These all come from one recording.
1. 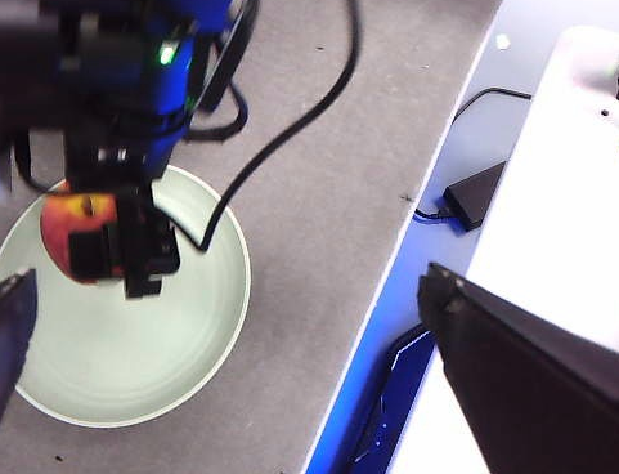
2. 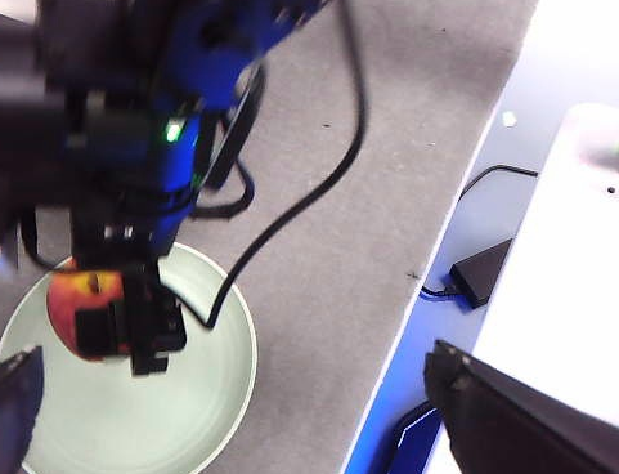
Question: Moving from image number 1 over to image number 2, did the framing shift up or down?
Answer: up

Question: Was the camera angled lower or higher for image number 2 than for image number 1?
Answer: higher

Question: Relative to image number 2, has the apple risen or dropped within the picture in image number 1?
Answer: risen

